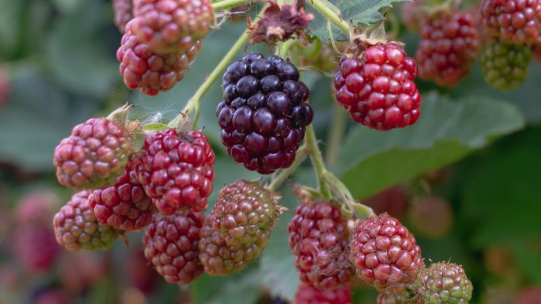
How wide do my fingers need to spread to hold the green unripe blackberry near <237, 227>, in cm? About 1.3 cm, judging by the image.
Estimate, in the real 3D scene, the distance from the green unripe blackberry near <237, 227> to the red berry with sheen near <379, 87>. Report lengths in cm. Just about 3.9 cm.
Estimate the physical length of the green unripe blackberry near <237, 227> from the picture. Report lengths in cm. 2.0 cm or so.
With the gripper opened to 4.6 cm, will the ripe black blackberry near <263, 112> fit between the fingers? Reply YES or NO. YES.
